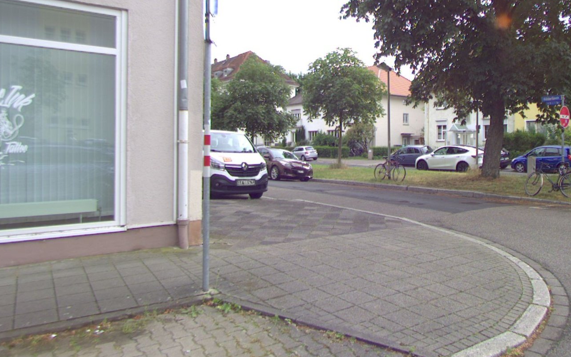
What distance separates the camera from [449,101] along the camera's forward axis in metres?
18.7

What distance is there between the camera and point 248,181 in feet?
39.6

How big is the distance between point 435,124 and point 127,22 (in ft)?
128

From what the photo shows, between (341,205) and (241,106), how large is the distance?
2194 centimetres

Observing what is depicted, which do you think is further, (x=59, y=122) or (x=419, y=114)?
(x=419, y=114)

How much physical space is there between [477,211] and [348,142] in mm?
40644

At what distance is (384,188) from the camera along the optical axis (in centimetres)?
1580

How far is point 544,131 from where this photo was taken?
32517mm

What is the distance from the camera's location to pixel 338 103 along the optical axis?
916 inches

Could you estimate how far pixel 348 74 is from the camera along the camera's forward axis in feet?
77.1

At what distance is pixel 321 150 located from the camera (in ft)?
161

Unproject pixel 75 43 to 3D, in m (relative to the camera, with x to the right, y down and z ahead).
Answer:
(-2.49, -1.57, 5.49)

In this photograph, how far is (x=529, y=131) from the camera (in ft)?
105

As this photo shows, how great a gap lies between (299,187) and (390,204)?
5179 mm

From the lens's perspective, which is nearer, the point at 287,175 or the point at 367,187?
the point at 367,187

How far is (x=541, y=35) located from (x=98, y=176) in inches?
674

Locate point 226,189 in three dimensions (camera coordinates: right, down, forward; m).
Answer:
(-1.50, 0.27, 11.73)

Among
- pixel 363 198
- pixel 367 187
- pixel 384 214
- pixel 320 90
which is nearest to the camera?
pixel 384 214

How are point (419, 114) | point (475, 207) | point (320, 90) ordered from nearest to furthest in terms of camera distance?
point (475, 207) < point (320, 90) < point (419, 114)

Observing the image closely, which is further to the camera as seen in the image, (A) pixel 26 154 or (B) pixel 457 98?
(B) pixel 457 98

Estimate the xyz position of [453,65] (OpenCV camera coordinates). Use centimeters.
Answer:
(609, -392, 1523)

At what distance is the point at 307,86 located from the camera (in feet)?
82.1

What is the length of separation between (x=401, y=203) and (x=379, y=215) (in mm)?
2247
